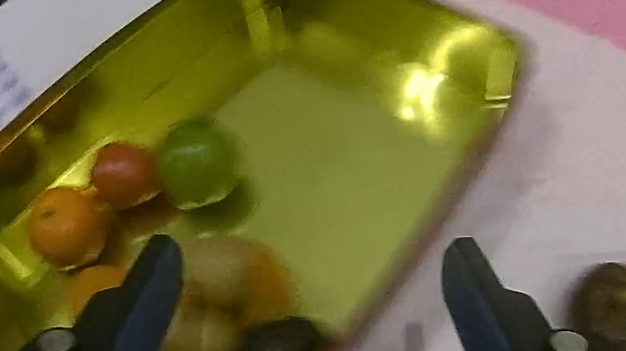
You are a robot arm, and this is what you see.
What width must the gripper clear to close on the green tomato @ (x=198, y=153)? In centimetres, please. 4 centimetres
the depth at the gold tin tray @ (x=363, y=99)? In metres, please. 0.25 metres
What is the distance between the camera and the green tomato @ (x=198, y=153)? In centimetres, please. 20 centimetres
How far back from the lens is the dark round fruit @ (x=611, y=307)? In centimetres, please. 14 centimetres
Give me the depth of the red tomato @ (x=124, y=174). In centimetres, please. 20 centimetres
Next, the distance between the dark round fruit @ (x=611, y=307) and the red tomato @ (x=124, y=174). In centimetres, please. 20 centimetres
